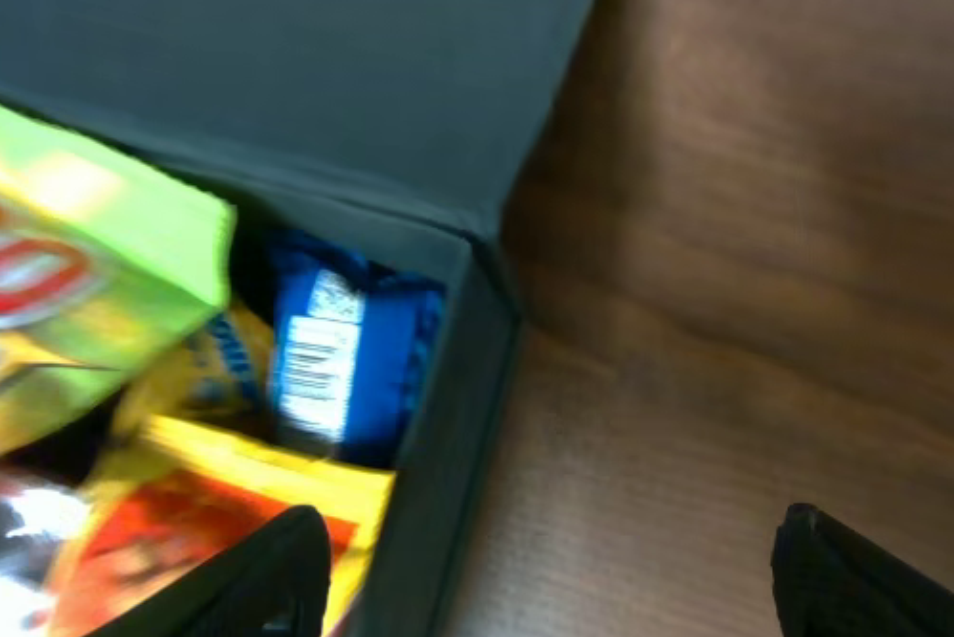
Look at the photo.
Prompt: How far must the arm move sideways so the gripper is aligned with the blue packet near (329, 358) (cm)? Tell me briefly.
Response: Estimate: 4.9 centimeters left.

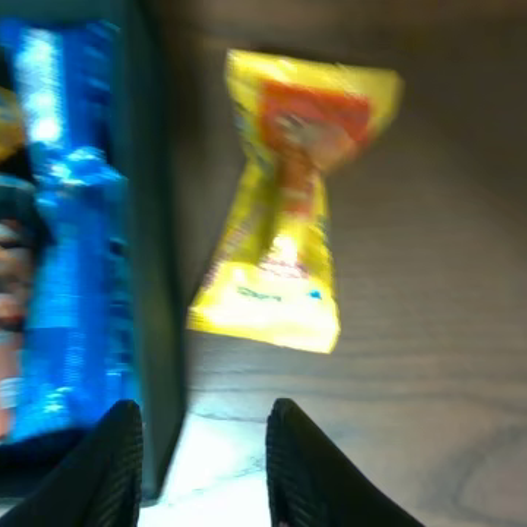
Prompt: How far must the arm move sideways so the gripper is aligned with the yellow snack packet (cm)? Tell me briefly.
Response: Estimate: 3.6 centimeters right.

